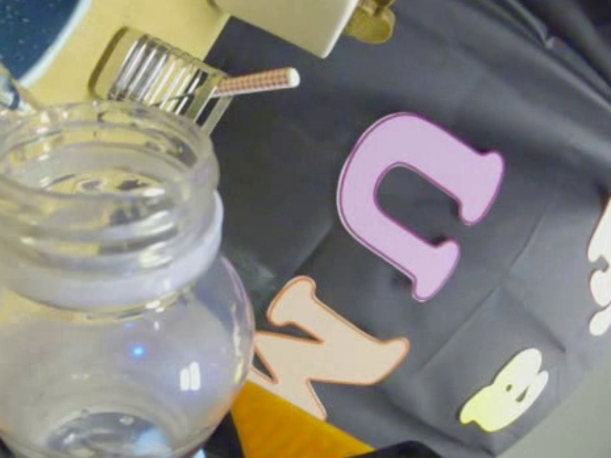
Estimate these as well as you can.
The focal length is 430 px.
### What's the camera's distance to the point at (299,377)? No need to be exact. Don't use digits.
eighty-seven centimetres

### Between the point at (213,382) and the point at (159,54), what's the distance? No need to be exact. Don't use digits.
thirty-two centimetres

### For the log: distance between the point at (299,377) and the point at (457,379)? No need to be exact. Don't use digits.
forty centimetres

### From the point at (96,87), how far is the point at (381,127)? No need to be exact. Don't use digits.
sixty-one centimetres

### Find the distance between the point at (457,379) and the camera. No need to be exact. Don't use digits.
ninety-four centimetres

### What is the depth value of the point at (213,382)? No need to be exact. Don't use digits.
nine centimetres

### Next: depth of the point at (379,408) minus depth of the point at (159,54). No need to be exact. Don't use digits.
sixty centimetres

